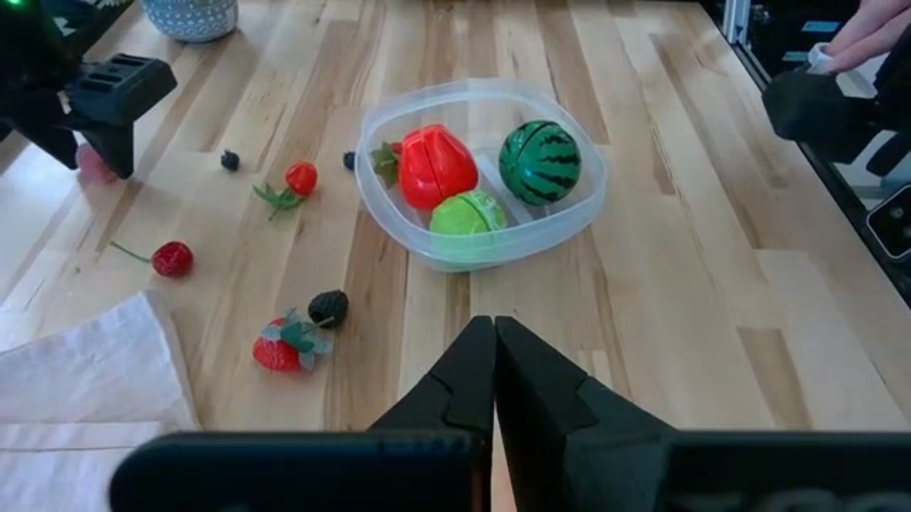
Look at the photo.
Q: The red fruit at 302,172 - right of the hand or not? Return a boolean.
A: false
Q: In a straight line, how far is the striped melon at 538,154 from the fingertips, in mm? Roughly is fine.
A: 233 millimetres
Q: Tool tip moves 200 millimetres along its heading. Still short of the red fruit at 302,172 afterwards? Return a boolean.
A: true
